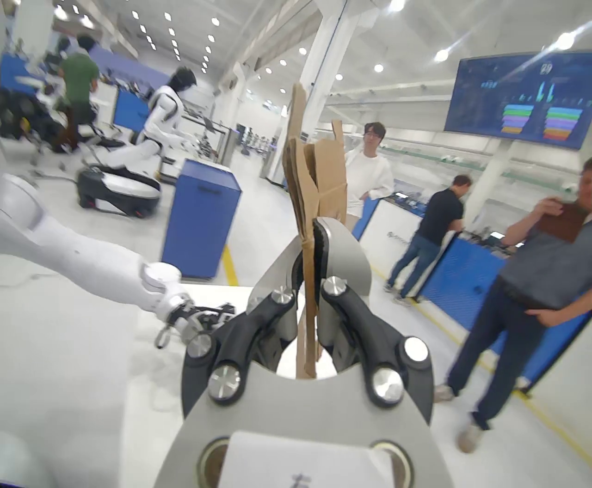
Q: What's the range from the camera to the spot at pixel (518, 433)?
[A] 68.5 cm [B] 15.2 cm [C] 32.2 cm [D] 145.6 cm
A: D
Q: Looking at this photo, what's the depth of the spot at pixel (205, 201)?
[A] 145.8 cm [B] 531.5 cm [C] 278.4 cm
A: A
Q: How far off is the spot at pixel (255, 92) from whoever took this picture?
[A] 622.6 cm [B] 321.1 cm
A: A
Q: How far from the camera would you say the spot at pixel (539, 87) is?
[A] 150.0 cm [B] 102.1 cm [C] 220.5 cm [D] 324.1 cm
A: C
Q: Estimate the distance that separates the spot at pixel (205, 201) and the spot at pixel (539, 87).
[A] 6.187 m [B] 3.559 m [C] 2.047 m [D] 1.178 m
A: B
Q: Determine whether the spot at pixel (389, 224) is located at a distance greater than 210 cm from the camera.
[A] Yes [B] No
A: A
